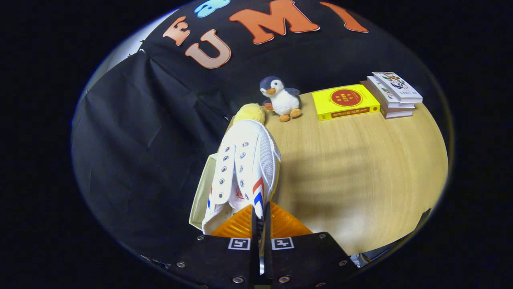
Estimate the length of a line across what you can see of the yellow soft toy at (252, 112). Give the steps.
Actual span ≈ 13.2 cm
Endpoints: (236, 112), (265, 113)
Apparent span = √((265 − 236)² + (113 − 112)²) = 29 px
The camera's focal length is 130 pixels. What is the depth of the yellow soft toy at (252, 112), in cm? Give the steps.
Depth = focal length × actual span ÷ apparent span = 130 × 13.2 ÷ 29 = 59.2 cm
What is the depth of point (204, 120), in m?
1.066
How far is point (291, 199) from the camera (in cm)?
35.6
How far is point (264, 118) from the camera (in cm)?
61.5
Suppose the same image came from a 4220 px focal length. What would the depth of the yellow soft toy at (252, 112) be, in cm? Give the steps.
Depth = focal length × actual span ÷ apparent span = 4220 × 13.2 ÷ 29 = 1920.8 cm
